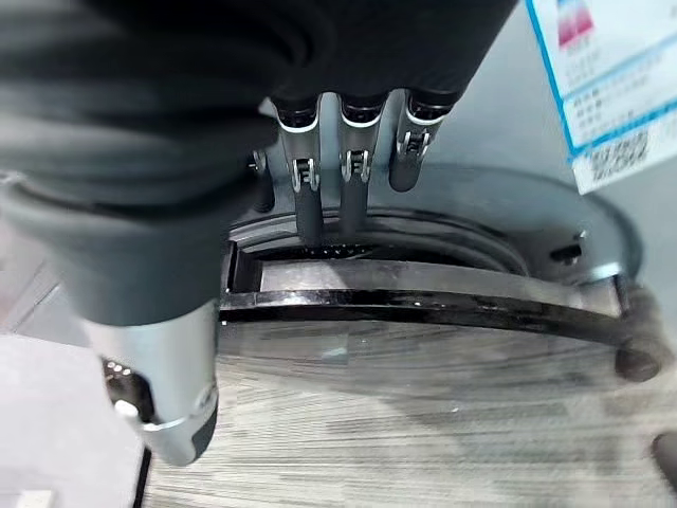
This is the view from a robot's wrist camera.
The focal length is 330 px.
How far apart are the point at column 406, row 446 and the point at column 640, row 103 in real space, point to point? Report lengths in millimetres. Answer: 633 millimetres
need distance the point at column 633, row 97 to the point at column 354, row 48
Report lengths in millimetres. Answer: 134 millimetres
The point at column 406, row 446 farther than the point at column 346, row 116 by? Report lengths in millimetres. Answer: 504 millimetres
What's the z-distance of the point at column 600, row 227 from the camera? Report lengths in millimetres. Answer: 200 millimetres
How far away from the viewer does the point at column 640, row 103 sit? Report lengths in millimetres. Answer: 131 millimetres
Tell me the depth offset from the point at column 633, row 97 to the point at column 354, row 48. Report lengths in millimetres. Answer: -64 millimetres
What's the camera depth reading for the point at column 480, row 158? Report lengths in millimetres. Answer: 162 millimetres
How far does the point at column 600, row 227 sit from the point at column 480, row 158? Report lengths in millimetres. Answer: 101 millimetres
